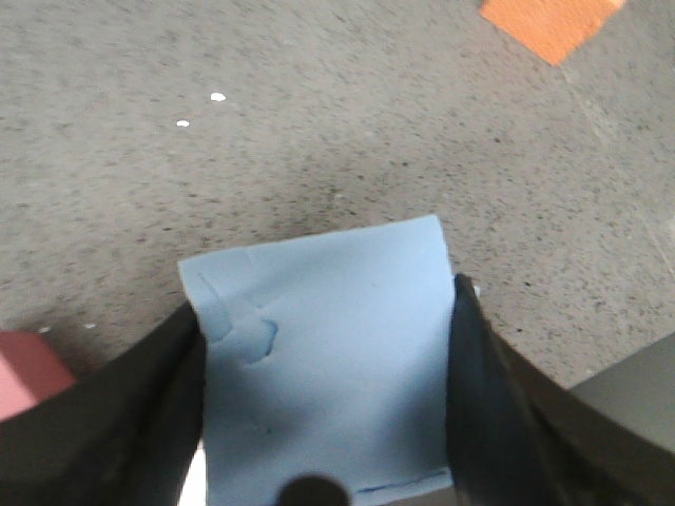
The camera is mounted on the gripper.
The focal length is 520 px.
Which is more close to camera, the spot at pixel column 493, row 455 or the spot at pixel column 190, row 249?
The spot at pixel column 493, row 455
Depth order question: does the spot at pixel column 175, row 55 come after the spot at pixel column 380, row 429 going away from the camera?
Yes
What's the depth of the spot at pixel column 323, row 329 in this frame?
Roughly 11.0 cm
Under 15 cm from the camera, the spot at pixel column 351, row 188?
No
